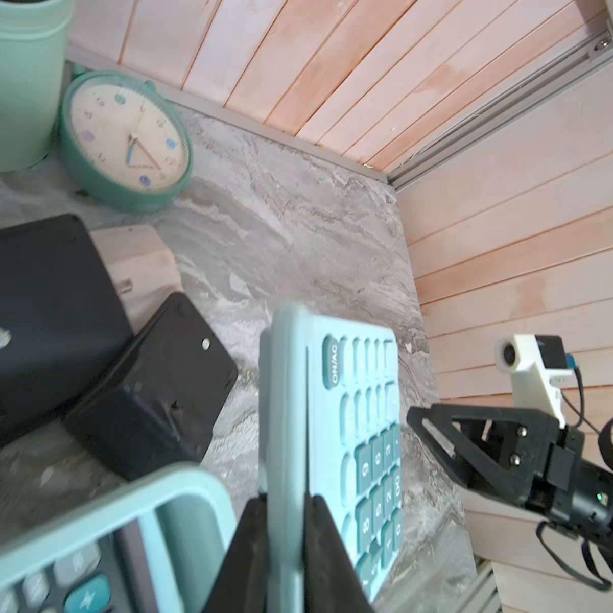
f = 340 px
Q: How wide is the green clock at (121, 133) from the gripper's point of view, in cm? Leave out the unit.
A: 12.1
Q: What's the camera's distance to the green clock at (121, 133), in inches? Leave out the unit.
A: 12.9
